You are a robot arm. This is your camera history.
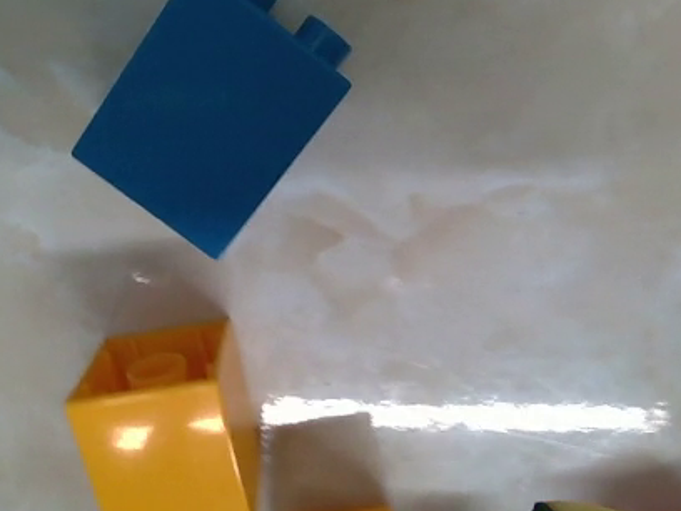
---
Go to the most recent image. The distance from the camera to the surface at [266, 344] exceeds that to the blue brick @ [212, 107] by 48 millimeters.
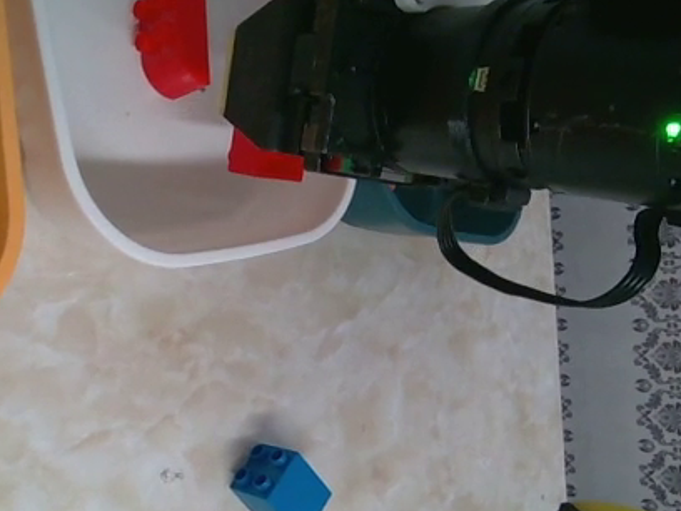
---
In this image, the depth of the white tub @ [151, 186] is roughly 323 millimeters.
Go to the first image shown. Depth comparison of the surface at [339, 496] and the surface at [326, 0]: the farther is the surface at [339, 496].
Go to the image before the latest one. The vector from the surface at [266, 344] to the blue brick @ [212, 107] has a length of 66 millimeters.
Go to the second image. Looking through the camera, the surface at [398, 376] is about 465 millimeters away.
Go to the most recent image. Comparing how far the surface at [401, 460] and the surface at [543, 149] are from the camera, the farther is the surface at [401, 460].
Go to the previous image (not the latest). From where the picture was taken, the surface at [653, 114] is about 147 millimeters away.
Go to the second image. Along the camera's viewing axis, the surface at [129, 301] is 312 millimeters out.
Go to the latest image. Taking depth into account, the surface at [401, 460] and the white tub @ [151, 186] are 264 millimeters apart.
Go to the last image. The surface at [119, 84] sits 314 millimeters from the camera.
